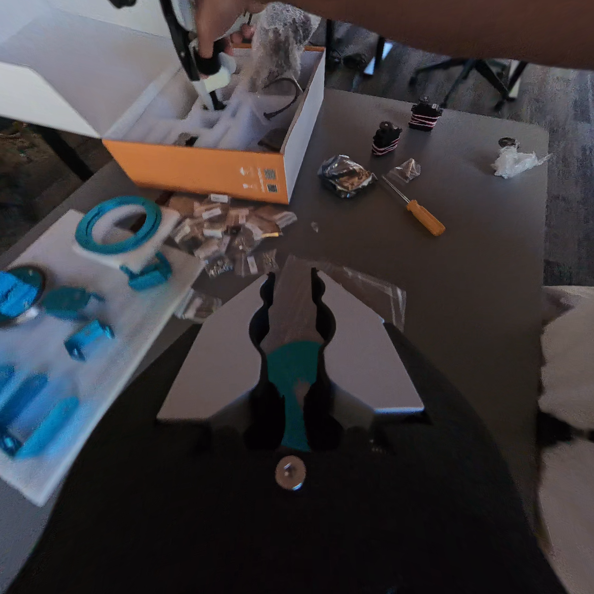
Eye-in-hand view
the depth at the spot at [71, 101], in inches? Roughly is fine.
16 inches
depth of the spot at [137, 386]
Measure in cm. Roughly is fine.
7 centimeters
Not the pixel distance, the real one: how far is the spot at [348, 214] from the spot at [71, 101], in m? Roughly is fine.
0.49 meters
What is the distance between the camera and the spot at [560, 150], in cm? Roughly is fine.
153 centimeters
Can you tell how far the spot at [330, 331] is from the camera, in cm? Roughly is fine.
10 centimeters
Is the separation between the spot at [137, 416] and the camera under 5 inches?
yes
